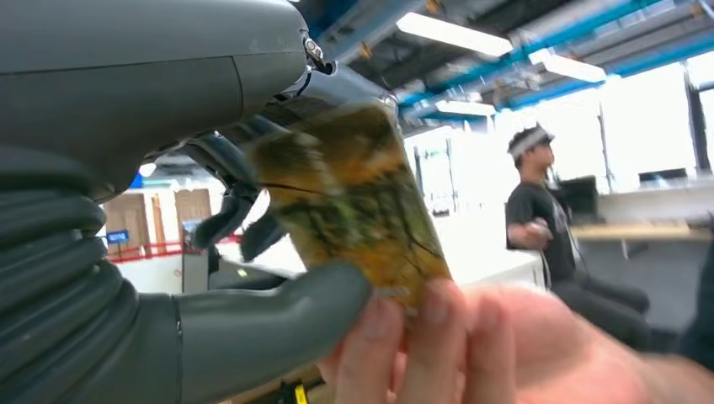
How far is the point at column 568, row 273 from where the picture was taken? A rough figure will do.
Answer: 67 in
